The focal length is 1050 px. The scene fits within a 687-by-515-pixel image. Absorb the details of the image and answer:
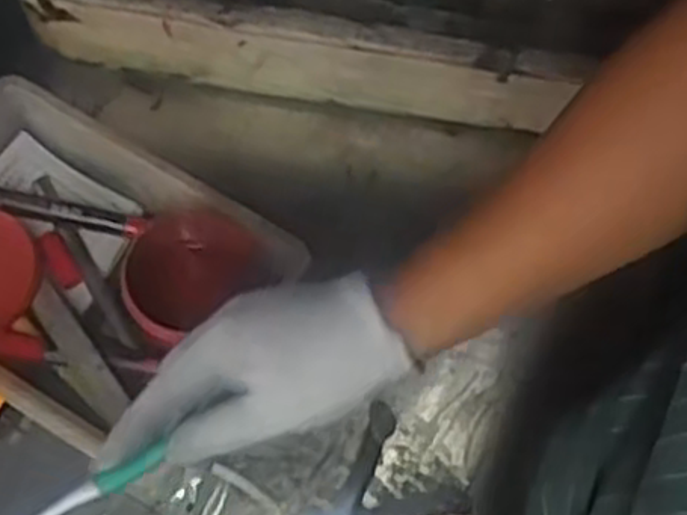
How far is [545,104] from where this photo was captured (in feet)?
2.28

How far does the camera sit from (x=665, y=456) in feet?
1.07

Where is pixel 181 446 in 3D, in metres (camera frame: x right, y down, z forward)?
(-0.072, 0.084, 0.465)

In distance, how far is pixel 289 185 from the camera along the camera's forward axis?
0.78 metres

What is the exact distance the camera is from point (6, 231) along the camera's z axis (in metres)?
0.66

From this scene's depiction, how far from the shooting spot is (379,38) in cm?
66.9

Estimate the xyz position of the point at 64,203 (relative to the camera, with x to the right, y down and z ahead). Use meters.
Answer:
(-0.180, -0.035, 0.677)

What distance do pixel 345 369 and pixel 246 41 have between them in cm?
30.4

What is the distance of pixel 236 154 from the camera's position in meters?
0.77

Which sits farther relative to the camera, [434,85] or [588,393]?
[434,85]

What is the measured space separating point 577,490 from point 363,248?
35.2 centimetres

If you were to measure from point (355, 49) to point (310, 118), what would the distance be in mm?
92

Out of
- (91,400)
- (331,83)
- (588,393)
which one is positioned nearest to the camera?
(588,393)

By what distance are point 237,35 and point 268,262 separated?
5.71 inches

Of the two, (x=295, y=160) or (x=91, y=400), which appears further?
(x=295, y=160)

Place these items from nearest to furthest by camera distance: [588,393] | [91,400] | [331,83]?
[588,393] < [91,400] < [331,83]

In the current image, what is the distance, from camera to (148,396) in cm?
45.5

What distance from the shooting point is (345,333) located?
443 millimetres

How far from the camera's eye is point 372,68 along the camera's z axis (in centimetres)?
68.4

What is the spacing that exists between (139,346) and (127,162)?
11.7cm

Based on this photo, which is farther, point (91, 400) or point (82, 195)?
point (82, 195)

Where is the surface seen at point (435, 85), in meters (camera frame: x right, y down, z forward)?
(0.059, -0.111, 0.691)

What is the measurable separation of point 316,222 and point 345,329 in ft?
0.93
